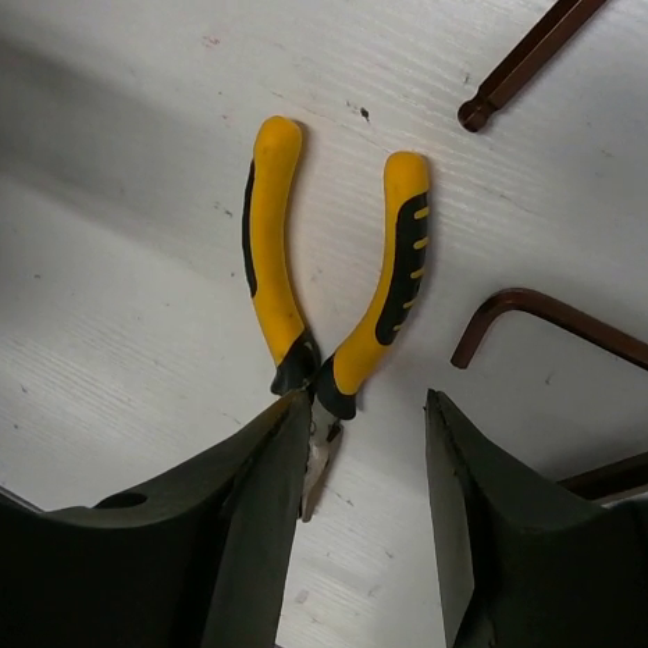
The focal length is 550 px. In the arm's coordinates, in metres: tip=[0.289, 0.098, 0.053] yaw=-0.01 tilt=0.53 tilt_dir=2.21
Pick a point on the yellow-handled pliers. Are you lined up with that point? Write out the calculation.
Yellow-handled pliers: at (331, 381)
Spot straight below the gripper: (413, 338)
Gap right in the picture ≈ -0.026 m
Gap up in the picture ≈ -0.015 m
Picture right, in the arm's axes = (cos(yaw), sin(yaw)) = (cos(-0.01), sin(-0.01)) = (1.000, -0.010)
Picture up, in the arm's axes = (-sin(yaw), cos(yaw)) = (0.010, 1.000)
Move = gap right × picture right + gap up × picture up = -0.026 × (1.000, -0.010) + (-0.015) × (0.010, 1.000) = (-0.026, -0.015) m
Goal = tip + move = (0.289, 0.098) + (-0.026, -0.015) = (0.263, 0.083) m
Distance to move = √((-0.026)² + (-0.015)²) = 0.030 m
Lined up (within 0.02 m)? 0.030 ≥ 0.02, so no
